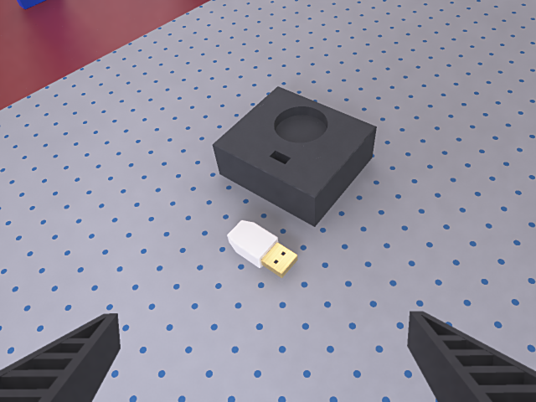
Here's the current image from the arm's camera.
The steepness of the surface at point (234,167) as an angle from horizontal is 90°.
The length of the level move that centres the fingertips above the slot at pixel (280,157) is 10 cm.
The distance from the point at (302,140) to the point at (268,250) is 6 cm.
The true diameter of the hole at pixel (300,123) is 3 cm.
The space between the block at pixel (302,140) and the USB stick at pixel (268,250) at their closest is 2 cm.
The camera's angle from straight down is 39°.
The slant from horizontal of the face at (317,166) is 0°.
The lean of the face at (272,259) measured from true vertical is 90°.
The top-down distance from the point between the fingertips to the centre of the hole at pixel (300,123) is 13 cm.
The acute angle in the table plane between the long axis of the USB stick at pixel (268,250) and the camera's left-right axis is 39°.
